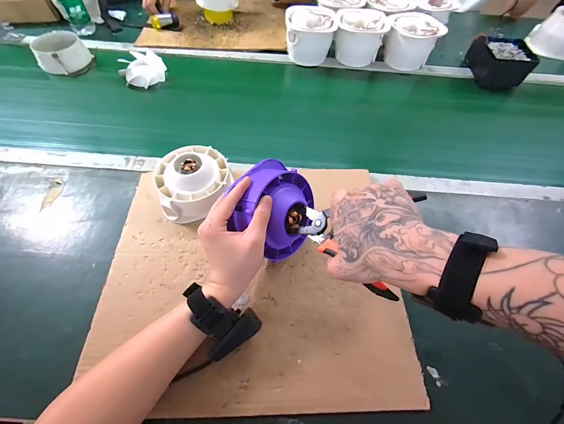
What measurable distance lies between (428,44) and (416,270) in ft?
2.47

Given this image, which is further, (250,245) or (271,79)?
(271,79)

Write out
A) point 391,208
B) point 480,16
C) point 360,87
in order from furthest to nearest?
point 480,16, point 360,87, point 391,208

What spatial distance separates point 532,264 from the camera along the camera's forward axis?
0.17 m

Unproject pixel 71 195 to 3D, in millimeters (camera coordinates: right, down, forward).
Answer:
(-395, -30, 493)

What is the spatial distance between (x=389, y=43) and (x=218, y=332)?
0.82 metres

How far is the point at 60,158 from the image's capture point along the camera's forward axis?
540 millimetres

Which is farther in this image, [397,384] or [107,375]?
[397,384]

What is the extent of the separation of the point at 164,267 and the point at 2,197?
1.152ft

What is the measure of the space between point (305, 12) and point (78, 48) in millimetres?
604

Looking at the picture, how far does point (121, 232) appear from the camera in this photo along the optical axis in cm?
45.2

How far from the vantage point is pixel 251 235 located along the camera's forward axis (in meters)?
0.32

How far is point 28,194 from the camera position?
1.609 feet

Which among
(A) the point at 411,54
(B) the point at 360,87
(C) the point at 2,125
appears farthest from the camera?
(B) the point at 360,87

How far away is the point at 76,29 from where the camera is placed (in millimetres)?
785

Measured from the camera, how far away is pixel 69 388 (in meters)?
0.27

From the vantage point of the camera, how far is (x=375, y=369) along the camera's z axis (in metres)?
0.36

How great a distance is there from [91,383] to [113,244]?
0.23m

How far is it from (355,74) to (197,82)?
483 millimetres

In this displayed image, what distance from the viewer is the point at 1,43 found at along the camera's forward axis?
75.2 centimetres

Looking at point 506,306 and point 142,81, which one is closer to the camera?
point 506,306

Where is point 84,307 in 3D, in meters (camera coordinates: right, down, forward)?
(-0.289, 0.139, 0.384)

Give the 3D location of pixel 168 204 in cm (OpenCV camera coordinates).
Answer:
(-18.9, -1.3, 43.8)
